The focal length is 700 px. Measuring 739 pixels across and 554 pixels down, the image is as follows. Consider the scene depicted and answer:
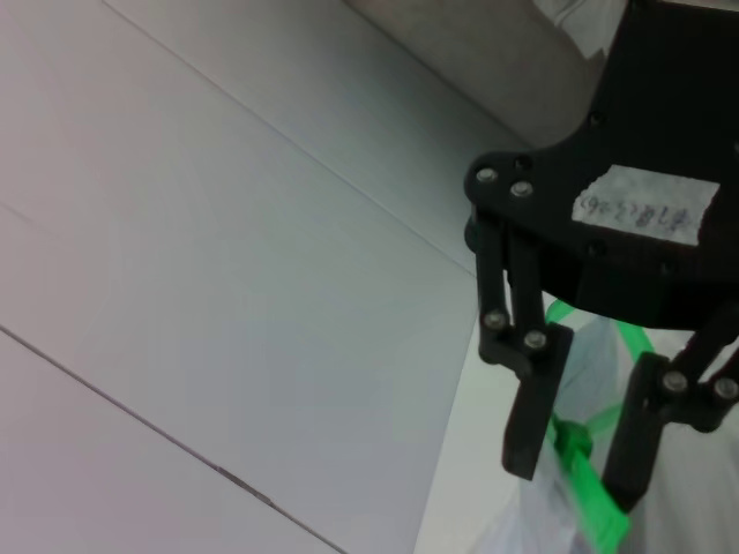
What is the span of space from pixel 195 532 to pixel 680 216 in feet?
1.342

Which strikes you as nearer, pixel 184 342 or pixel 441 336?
pixel 184 342

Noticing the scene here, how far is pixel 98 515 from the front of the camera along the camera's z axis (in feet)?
1.477

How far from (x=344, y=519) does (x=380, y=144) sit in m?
0.500

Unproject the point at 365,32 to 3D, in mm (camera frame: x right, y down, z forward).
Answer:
(5, -369, 1054)

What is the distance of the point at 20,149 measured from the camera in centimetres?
58.4

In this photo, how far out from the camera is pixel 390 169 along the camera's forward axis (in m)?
0.871

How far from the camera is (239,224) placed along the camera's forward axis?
2.194 feet

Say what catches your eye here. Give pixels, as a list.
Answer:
- green strip [575, 448]

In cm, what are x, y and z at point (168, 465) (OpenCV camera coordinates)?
(-13.5, 13.0, 49.3)

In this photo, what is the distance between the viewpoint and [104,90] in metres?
0.676

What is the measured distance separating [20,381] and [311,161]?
1.351 feet

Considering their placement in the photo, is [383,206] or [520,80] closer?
[383,206]

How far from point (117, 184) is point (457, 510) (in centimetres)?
39.5

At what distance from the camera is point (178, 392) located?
20.84 inches

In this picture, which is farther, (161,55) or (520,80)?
(520,80)

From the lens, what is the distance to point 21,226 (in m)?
0.541

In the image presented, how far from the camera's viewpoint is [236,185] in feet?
2.291
